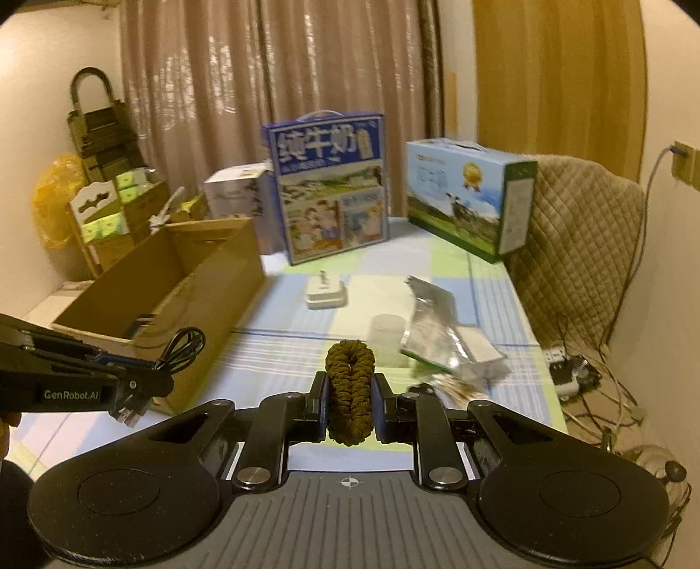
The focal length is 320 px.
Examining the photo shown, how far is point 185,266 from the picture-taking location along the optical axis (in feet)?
2.098

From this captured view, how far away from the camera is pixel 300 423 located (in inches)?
3.51

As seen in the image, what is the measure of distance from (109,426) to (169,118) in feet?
6.254

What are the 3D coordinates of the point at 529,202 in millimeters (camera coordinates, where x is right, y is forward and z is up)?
(364, 570, 204)

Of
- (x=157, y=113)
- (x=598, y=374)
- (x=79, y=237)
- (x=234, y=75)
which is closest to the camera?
(x=598, y=374)

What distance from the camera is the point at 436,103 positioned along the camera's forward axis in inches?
50.11

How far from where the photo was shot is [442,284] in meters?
0.562

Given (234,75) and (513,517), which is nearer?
(513,517)

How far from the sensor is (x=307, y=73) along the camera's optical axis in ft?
4.313

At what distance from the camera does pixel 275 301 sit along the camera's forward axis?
0.560 m

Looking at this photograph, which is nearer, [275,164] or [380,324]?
[380,324]

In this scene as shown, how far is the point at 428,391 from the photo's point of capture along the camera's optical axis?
355 mm

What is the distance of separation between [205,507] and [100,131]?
226.6cm

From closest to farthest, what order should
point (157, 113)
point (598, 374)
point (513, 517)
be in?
point (513, 517), point (598, 374), point (157, 113)

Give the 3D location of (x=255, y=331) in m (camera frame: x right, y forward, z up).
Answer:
(-0.148, 0.500, -0.045)

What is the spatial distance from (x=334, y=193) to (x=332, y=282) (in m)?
0.190

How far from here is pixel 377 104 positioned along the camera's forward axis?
134.2cm

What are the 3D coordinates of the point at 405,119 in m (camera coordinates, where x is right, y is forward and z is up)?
(0.266, 1.359, 0.869)

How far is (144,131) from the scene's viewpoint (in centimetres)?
160.6

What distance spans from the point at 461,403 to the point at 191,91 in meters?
1.953

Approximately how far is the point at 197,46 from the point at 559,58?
5.763 feet

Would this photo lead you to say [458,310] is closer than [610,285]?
Yes

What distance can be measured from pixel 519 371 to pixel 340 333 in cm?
26.1
